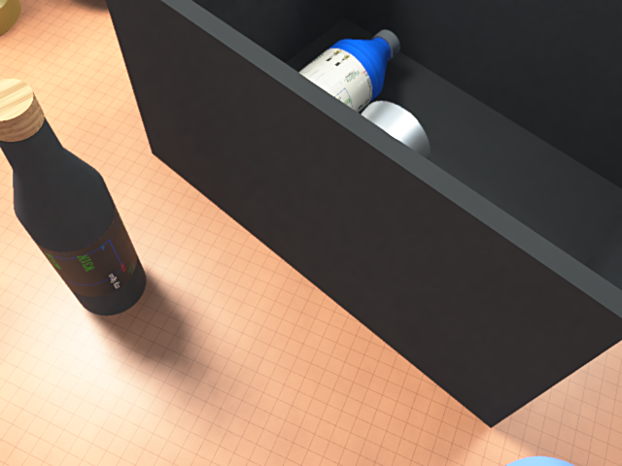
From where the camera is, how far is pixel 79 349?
480mm

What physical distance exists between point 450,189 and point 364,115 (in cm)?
24.0

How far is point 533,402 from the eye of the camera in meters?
0.476

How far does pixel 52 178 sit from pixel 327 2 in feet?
1.320

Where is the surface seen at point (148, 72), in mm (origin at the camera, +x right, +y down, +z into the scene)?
(-128, -126, 459)

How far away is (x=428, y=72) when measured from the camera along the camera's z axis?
0.654m

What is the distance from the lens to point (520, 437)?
1.515ft

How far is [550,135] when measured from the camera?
60.2cm

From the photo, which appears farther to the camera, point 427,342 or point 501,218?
point 427,342

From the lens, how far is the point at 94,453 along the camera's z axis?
0.441 metres

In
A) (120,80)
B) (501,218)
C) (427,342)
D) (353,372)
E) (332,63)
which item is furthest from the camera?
(120,80)

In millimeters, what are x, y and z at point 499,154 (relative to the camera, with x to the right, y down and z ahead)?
(193, -80, 600)

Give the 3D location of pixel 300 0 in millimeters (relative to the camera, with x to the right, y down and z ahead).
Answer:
(-10, -239, 599)

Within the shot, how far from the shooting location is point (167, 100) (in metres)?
0.470

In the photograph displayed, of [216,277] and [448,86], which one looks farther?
[448,86]

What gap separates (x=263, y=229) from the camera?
20.21 inches

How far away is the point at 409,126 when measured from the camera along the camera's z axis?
0.516 metres

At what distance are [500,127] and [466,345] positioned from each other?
0.303 metres

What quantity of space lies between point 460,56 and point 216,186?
0.295 meters

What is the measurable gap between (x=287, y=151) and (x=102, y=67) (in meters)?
0.349

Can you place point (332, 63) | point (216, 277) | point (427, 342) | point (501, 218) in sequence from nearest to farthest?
point (501, 218), point (427, 342), point (216, 277), point (332, 63)

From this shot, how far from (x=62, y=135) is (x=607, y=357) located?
0.551m

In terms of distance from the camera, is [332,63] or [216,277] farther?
[332,63]
